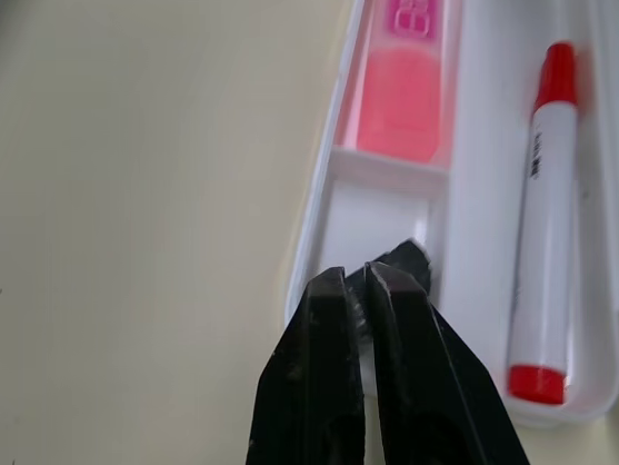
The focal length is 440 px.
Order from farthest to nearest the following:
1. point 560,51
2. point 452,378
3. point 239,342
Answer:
point 560,51, point 239,342, point 452,378

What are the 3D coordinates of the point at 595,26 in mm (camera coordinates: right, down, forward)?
(113, -82, 170)

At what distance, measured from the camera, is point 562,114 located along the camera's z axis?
5.81 inches

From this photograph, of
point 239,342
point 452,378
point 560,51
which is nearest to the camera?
point 452,378

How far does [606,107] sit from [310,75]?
10.7cm

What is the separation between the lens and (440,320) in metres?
0.075

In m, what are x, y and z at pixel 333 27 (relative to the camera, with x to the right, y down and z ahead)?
(0.010, -0.083, 0.177)

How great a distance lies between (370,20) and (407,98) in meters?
0.041

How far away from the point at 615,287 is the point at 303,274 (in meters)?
0.093

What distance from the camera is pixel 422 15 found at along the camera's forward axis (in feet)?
0.578

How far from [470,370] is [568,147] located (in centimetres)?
11.2

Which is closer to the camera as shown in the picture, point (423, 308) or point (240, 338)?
point (423, 308)

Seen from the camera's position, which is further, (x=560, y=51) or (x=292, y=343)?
(x=560, y=51)

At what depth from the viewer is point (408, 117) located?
0.155m

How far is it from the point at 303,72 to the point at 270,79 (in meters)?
0.013

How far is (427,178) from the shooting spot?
5.83 inches

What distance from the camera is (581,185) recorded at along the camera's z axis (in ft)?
0.484

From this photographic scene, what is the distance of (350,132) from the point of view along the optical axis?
5.97 inches

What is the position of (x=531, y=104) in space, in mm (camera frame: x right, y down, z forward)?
(85, -49, 166)

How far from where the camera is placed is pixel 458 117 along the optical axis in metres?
0.161

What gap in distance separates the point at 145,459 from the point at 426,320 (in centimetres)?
8.5

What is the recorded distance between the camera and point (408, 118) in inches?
6.11
